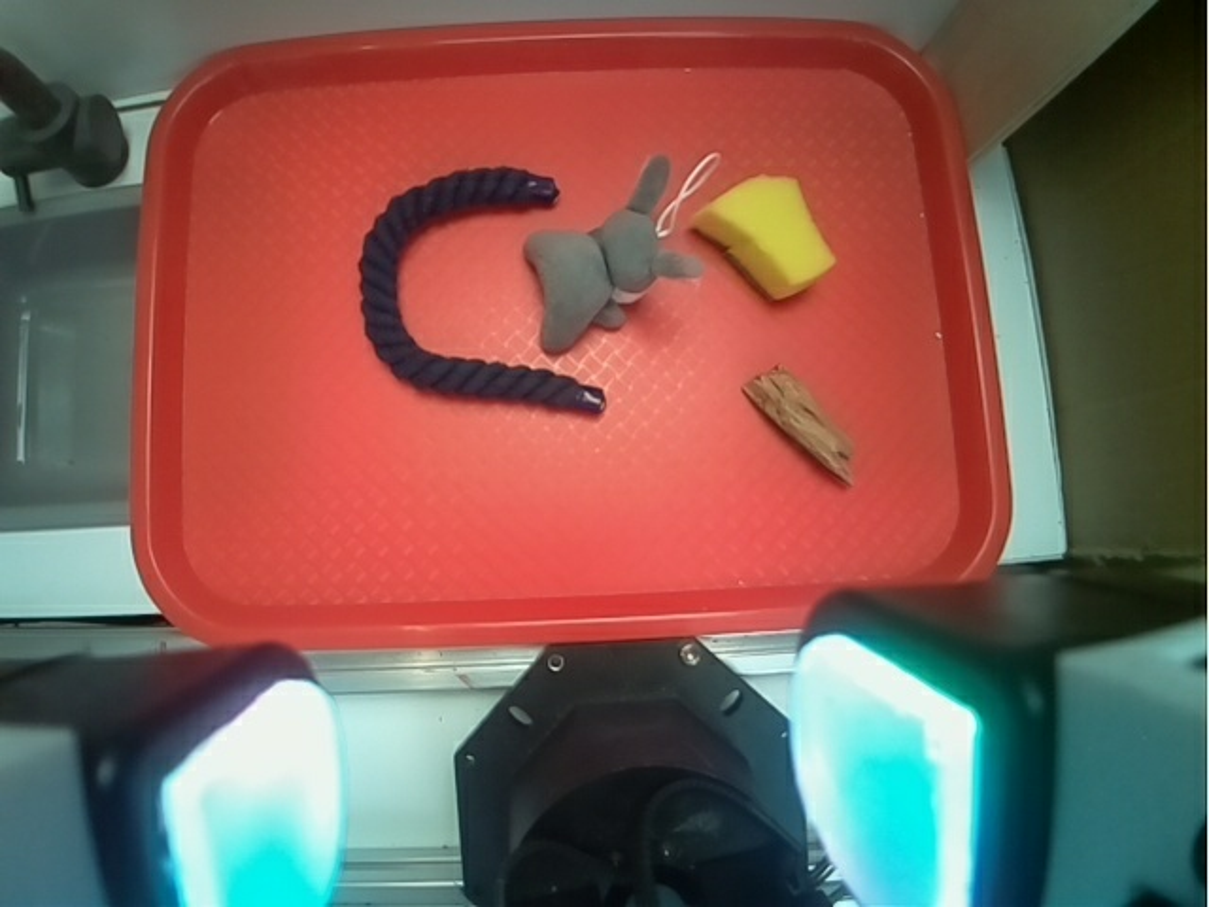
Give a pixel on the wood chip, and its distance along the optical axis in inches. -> (801, 422), 11 inches
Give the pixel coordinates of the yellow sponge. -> (767, 235)
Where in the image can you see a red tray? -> (376, 548)
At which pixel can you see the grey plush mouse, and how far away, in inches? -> (594, 273), 10 inches
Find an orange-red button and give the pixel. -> No orange-red button in view
